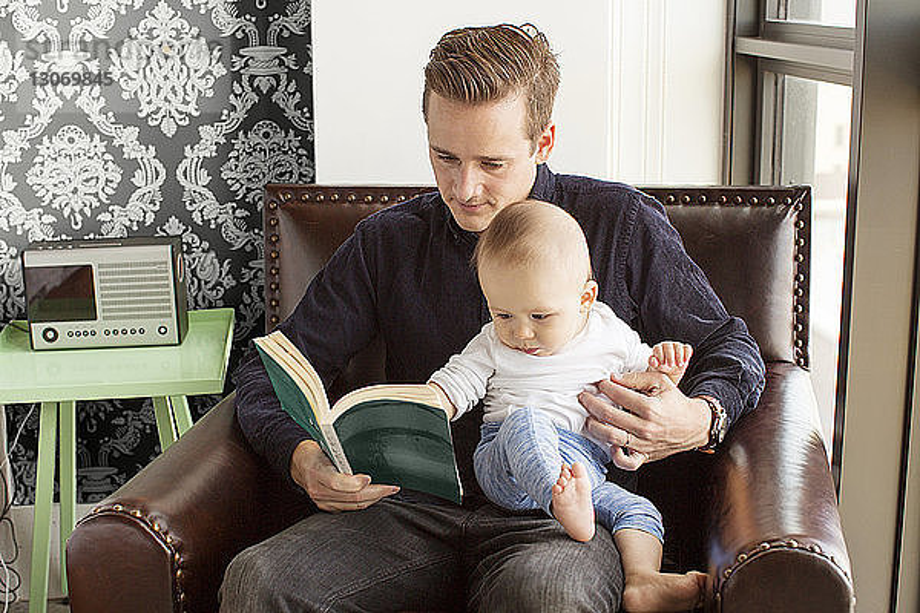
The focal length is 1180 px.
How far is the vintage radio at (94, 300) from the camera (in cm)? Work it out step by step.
Endpoints: (23, 291), (186, 292)
True span ≈ 32.4 cm
Apparent span = √((186 − 23)² + (292 − 291)²) = 163 px
Depth = focal length × true span ÷ apparent span = 1180 × 32.4 ÷ 163 = 234.6 cm
